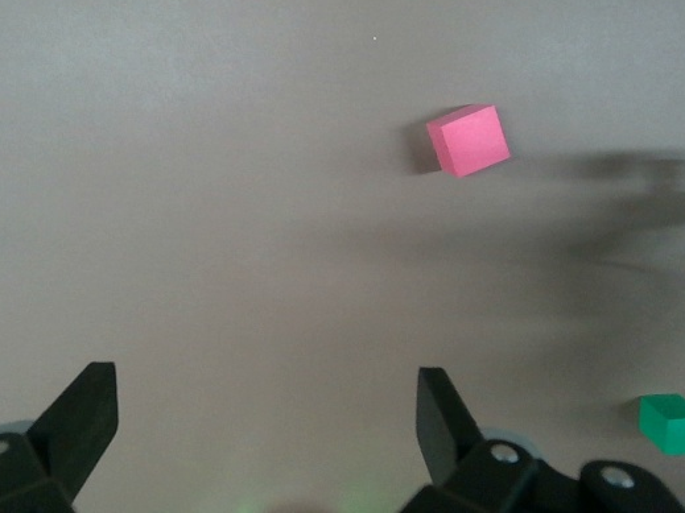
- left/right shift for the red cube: right by 18.7 centimetres
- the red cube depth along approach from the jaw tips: 38.1 centimetres
